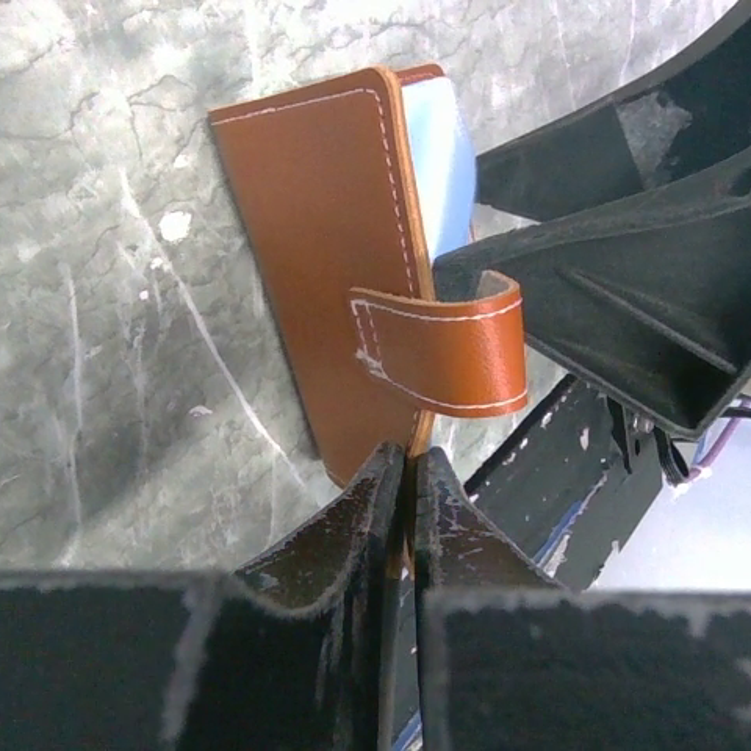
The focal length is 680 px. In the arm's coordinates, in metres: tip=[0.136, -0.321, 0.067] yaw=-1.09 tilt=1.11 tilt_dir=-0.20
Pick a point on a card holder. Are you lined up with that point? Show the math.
Card holder: pixel (402, 359)
Spot straight below the gripper: (248, 426)
Error right in the image ≈ 0.000 m
Error up in the image ≈ 0.021 m
Image right, in the arm's axes = (cos(yaw), sin(yaw)) = (cos(-1.09), sin(-1.09)) = (0.462, -0.887)
Image up, in the arm's axes = (-sin(yaw), cos(yaw)) = (0.887, 0.462)
Move = error right × image right + error up × image up = 0.000 × (0.462, -0.887) + 0.021 × (0.887, 0.462) = (0.019, 0.010) m
Goal = tip + move = (0.136, -0.321) + (0.019, 0.010) = (0.155, -0.311) m
Length of the move = √(0.019² + 0.010²) = 0.021 m
Lined up (within 0.02 m)? 0.021 ≥ 0.02, so no
